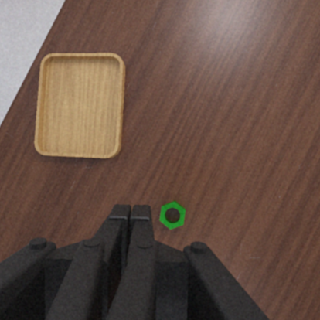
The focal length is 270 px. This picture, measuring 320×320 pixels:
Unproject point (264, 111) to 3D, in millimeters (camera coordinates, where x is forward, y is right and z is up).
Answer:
(375, 143, 67)

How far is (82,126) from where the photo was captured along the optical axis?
0.398 metres

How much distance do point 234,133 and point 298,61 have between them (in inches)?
5.16

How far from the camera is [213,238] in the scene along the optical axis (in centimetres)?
37.6

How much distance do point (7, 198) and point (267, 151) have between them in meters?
0.382

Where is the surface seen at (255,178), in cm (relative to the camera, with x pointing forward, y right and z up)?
(37.3, 13.0, -2.4)

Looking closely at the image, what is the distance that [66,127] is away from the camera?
401 mm

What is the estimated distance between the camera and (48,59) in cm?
40.0

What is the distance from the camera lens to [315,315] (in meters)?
0.360

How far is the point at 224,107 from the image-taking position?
38.1cm

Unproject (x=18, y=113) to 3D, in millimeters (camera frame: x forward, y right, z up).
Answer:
(413, -217, 71)

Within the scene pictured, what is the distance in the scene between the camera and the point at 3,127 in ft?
1.360

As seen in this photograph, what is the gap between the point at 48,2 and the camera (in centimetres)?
143.2

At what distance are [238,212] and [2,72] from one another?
1.537 metres

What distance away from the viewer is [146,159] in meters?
0.390
